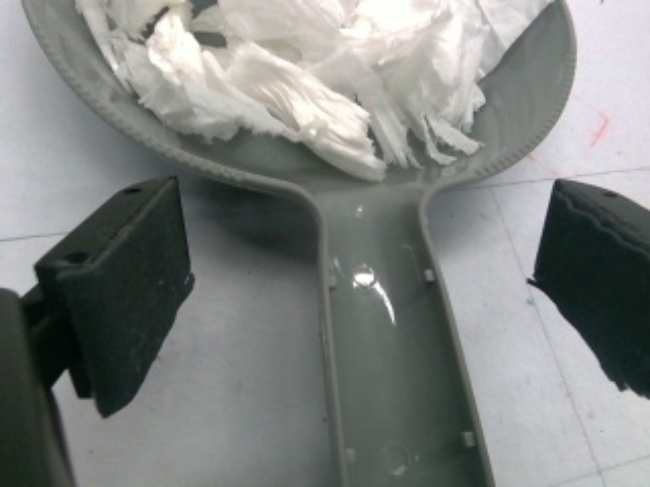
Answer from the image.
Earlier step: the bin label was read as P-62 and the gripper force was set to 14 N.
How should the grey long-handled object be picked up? Grip the handle and keep it level.
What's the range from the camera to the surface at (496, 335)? Estimated at 132 mm.
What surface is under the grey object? A pale, marked surface with thin lines.
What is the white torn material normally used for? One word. Wiping
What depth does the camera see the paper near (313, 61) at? Roughly 141 mm from the viewpoint.
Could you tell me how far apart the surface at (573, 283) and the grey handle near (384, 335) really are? Approximately 39 mm.
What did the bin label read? The bin label read P-62.
